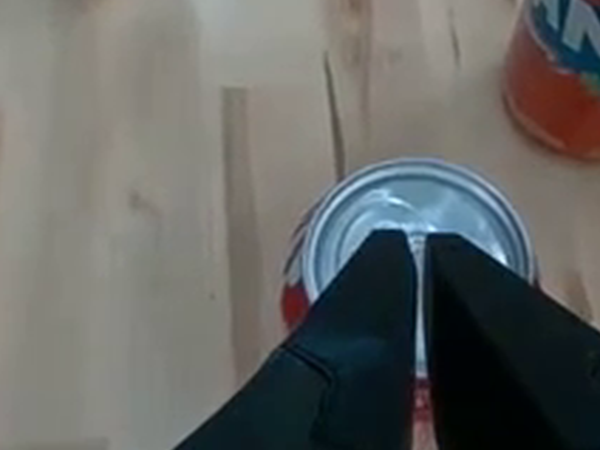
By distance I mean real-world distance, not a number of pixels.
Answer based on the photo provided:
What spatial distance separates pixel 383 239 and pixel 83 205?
273mm

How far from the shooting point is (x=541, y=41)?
311mm

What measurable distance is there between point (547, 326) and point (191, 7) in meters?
0.339

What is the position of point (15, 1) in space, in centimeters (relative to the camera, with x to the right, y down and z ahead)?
(-12.3, -9.7, 39.8)

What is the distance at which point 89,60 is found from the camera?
0.385 metres

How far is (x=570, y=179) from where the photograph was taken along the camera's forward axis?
359 mm

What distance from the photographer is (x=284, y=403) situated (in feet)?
0.222

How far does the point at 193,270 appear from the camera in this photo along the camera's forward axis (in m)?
0.348

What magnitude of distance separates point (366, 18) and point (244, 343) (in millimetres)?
150

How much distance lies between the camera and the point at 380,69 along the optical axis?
38.1cm

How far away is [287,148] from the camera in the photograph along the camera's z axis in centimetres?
36.7

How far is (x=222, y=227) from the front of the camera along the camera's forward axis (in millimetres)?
355

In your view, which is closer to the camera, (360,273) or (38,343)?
(360,273)

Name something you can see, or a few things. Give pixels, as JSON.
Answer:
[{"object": "Coca-Cola can", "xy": [417, 227]}]

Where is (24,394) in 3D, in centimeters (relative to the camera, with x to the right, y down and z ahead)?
(-9.5, 5.8, 33.2)

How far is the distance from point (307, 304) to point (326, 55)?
189 mm

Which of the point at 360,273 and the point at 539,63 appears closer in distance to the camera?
the point at 360,273
